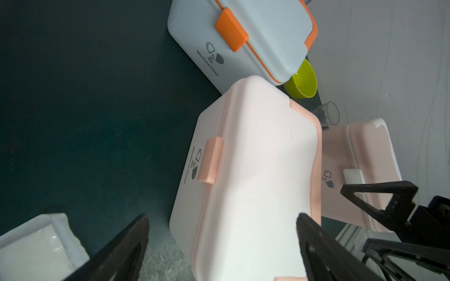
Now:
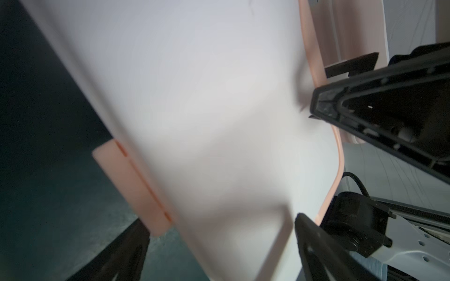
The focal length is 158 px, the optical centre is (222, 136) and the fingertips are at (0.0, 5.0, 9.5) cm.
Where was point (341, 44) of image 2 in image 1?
[356, 157]
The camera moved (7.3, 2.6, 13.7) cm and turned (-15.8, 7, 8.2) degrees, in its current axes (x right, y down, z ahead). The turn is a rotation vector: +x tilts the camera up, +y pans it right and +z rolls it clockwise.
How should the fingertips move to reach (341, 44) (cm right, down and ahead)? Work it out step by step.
Same point in image 1: (356, 157)
Lens distortion: small, but non-square pixels can throw off triangulation
Depth ≈ 20.9 cm
Right of the camera ≈ 15.8 cm
Down from the camera ≈ -11.5 cm
From the fingertips = (right, down, depth) - fingertips = (15.8, -11.5, 20.9) - (0.0, 5.0, 9.5) = (15.8, -16.5, 11.4) cm
Between the fingers? no
